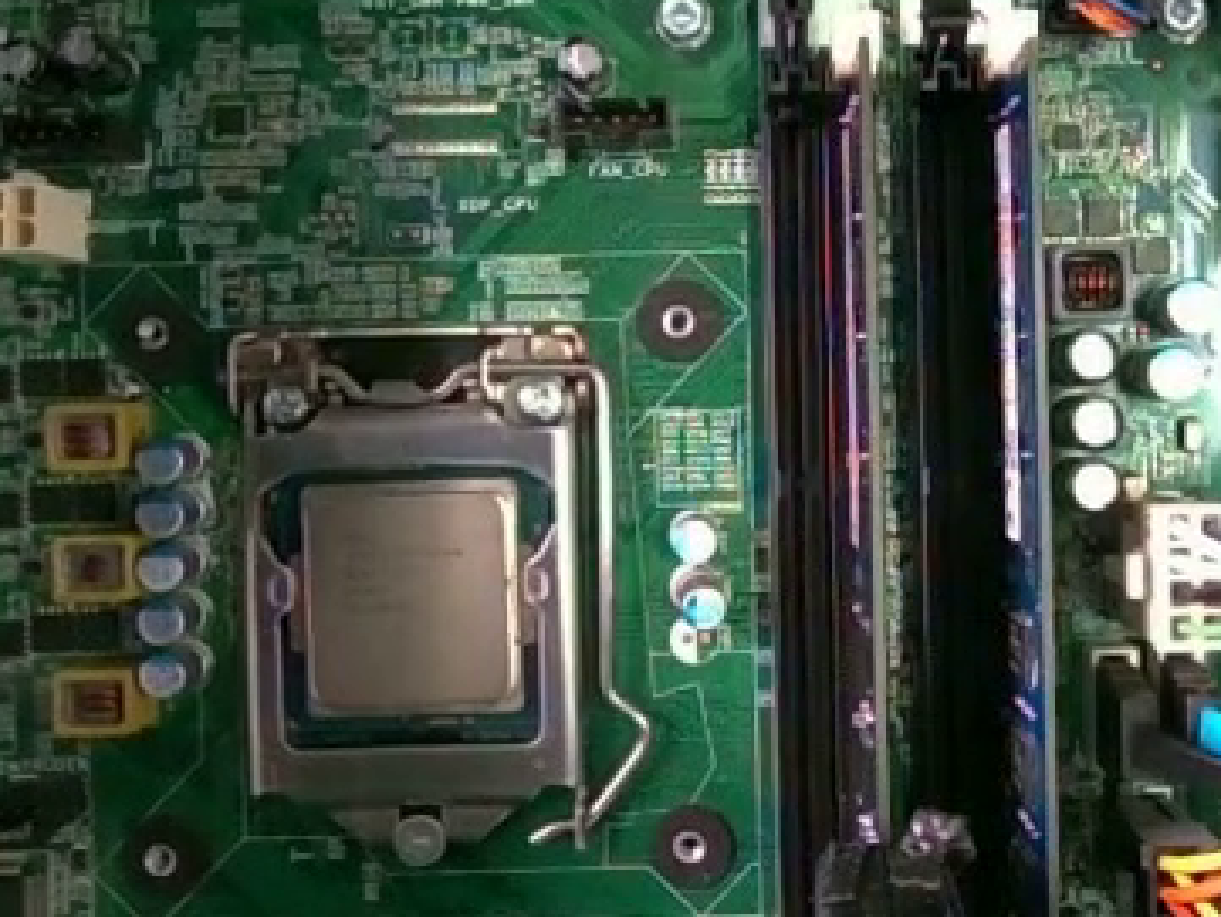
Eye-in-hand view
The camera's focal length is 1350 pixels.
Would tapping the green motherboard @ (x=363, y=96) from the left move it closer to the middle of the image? Yes.
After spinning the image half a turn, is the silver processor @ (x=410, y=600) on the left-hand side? No.
